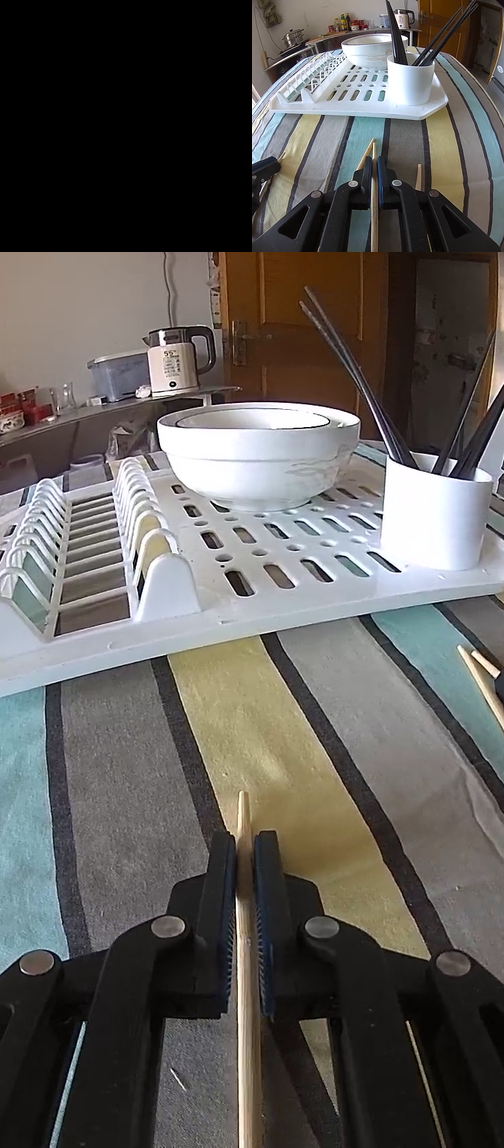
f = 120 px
viewer distance to the spot at pixel (336, 109) (cm): 17
viewer distance to the white cylindrical cup at pixel (410, 79) (cm): 14
viewer distance to the spot at pixel (299, 71) (cm): 35
viewer distance to the spot at pixel (392, 55) (cm): 16
viewer distance to the spot at pixel (452, 183) (cm): 11
viewer distance to the spot at pixel (448, 85) (cm): 22
